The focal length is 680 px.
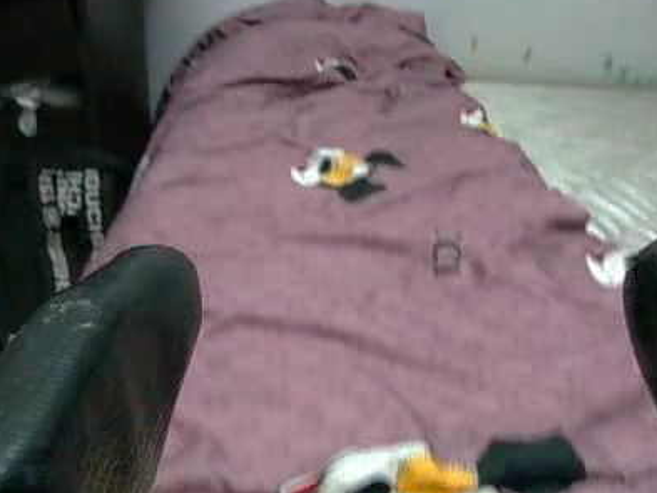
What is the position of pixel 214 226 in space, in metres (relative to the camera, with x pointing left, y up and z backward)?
(0.100, 0.018, -0.618)

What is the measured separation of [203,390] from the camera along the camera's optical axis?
0.387m

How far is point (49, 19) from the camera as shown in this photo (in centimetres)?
99.0

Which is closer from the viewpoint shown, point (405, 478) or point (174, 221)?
point (405, 478)

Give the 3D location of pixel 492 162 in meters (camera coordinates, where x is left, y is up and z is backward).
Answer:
(-0.192, 0.098, -0.788)

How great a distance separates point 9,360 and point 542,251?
0.533 meters

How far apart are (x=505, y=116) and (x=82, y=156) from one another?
0.671m

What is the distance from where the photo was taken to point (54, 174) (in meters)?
1.045

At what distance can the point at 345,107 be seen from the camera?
98.3cm

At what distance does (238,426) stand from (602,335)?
245 millimetres

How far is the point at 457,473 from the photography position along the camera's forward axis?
319 millimetres

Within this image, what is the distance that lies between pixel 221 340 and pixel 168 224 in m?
0.220

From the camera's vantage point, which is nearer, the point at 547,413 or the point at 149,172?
the point at 547,413

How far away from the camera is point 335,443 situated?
34.4 cm

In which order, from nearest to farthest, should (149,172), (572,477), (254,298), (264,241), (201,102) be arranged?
1. (572,477)
2. (254,298)
3. (264,241)
4. (149,172)
5. (201,102)

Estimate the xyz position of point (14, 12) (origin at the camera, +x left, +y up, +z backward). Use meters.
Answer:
(0.437, 0.327, -0.982)

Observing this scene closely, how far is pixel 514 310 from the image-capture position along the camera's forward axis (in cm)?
47.8

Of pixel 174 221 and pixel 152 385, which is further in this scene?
pixel 174 221

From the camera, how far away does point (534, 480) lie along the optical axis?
12.52 inches

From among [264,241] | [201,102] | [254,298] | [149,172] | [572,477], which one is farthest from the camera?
[201,102]

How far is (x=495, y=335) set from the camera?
44.8 centimetres

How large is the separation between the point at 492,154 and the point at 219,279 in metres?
0.438

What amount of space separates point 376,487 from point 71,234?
838 millimetres
